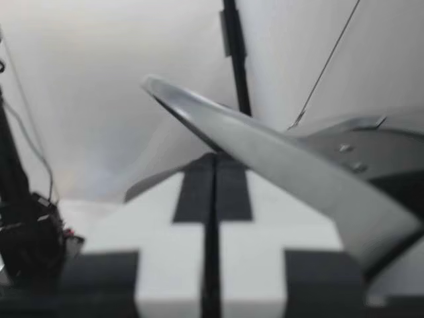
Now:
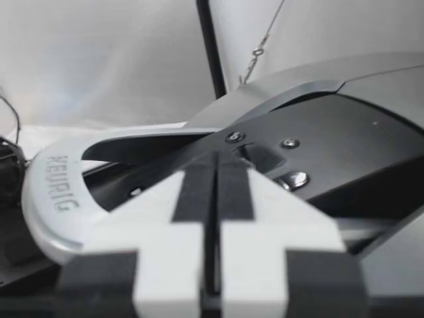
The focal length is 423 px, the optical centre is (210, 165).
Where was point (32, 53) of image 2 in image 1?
[78, 131]
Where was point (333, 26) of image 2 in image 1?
[363, 105]
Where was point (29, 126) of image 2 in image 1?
[67, 200]
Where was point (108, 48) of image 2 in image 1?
[148, 128]
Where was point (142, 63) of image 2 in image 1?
[179, 142]
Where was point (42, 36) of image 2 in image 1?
[89, 116]
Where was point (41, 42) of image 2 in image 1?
[87, 121]
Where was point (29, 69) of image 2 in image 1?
[73, 145]
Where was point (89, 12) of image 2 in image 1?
[134, 95]
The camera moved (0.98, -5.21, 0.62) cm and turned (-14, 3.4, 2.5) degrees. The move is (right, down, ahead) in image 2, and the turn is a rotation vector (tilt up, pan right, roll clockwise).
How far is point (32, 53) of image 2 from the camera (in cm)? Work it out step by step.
Same point in image 1: (78, 131)
Lens distortion: small
Without the rotation = (78, 131) rotated by (14, -3.4, -2.5) degrees = (38, 28)
Disparity in y = 28 − 53 = -25 px
Pixels from centre = 28 − 165 = -137 px
Depth = (focal length × move down − pixels from centre × move ahead) ÷ disparity = (423 × (-5.21) − (-137) × 0.62) ÷ (-25) = (-2203.83 − (-84.94)) ÷ (-25) = -2118.89 ÷ (-25) = 84.8 cm
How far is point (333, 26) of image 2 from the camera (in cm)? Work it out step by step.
Same point in image 1: (363, 105)
Lens distortion: small
Without the rotation = (363, 105) rotated by (14, -3.4, -2.5) degrees = (339, -11)
Disparity in y = -11 − 26 = -37 px
Pixels from centre = -11 − 165 = -176 px
Depth = (focal length × move down − pixels from centre × move ahead) ÷ disparity = (423 × (-5.21) − (-176) × 0.62) ÷ (-37) = (-2203.83 − (-109.12)) ÷ (-37) = -2094.71 ÷ (-37) = 56.6 cm
